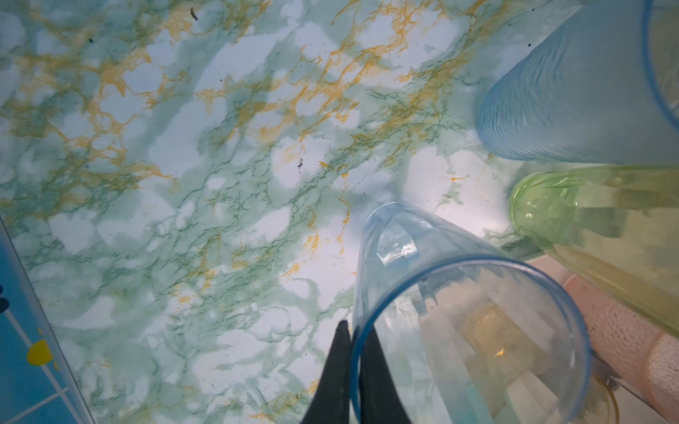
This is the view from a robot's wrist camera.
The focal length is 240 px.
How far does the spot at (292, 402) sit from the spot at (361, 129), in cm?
My estimate is 27.4cm.
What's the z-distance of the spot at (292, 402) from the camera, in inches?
The spot at (292, 402) sits about 9.9in away.
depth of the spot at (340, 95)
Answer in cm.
Around 21.5cm.
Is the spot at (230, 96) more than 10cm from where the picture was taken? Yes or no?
yes
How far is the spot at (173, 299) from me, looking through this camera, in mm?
247mm, roughly.
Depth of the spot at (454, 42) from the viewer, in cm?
Looks like 20.5cm.
